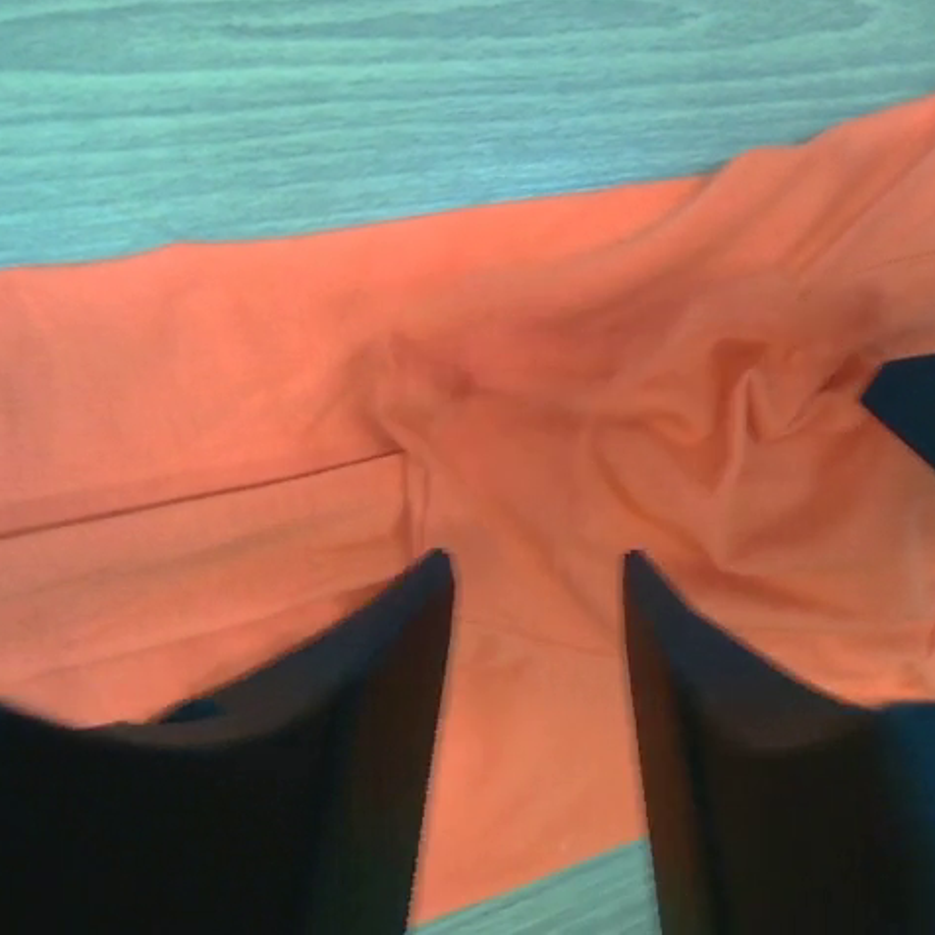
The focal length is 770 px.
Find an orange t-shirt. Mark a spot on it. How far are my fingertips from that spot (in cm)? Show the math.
Where the fingertips would meet: pixel (535, 558), depth ≈ 14.9 cm
Orange t-shirt: pixel (199, 442), depth ≈ 20.0 cm
Ahead = object depth − fingertip depth = 20.0 − 14.9 = 5.1 cm
Right of the fingertips ≈ -9.0 cm
Down from the fingertips ≈ -2.5 cm
Straight-line distance = √(ahead² + right² + down²) = √(5.1² + (-9.0)² + (-2.5)²) = 10.6 cm
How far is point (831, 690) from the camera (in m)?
0.258
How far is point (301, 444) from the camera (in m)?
0.208
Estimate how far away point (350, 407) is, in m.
0.211
